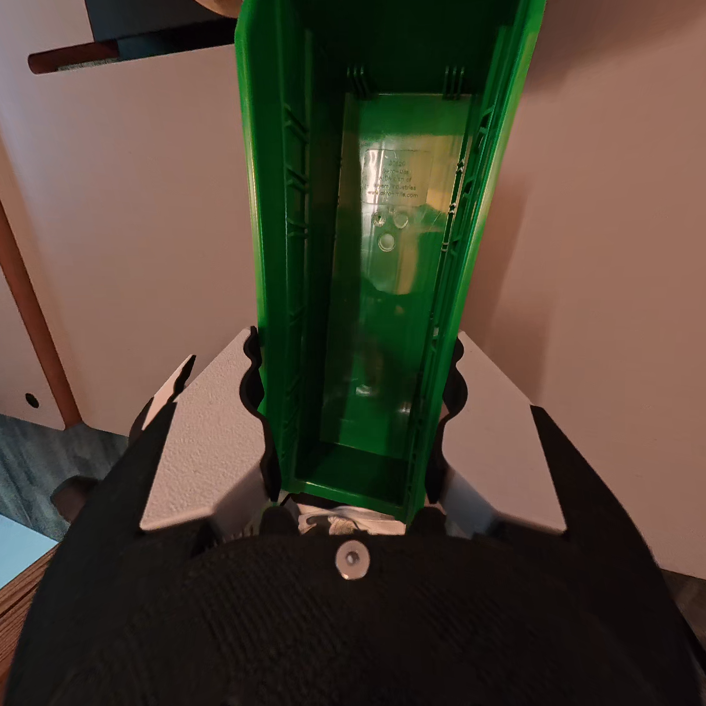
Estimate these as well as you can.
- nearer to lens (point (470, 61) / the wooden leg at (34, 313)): point (470, 61)
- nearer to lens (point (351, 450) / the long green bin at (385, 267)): the long green bin at (385, 267)
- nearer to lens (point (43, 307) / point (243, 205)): point (243, 205)
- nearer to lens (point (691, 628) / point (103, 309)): point (103, 309)
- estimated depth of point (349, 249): 8.1 inches
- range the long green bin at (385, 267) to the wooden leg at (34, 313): 27.3 inches
